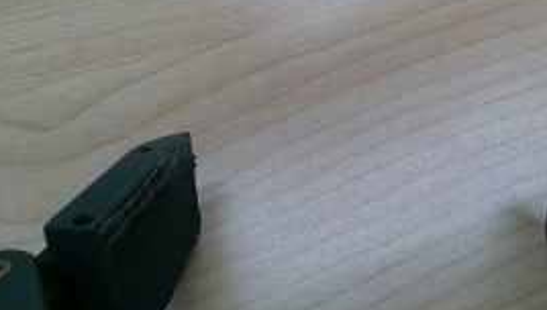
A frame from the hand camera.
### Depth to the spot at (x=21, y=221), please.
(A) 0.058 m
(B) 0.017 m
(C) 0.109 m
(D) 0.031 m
(C) 0.109 m

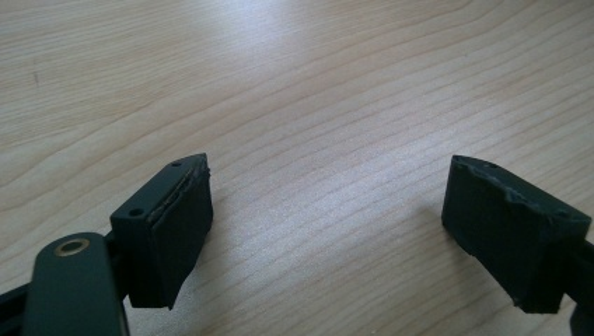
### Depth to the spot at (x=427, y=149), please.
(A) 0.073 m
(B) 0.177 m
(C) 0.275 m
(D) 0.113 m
(D) 0.113 m

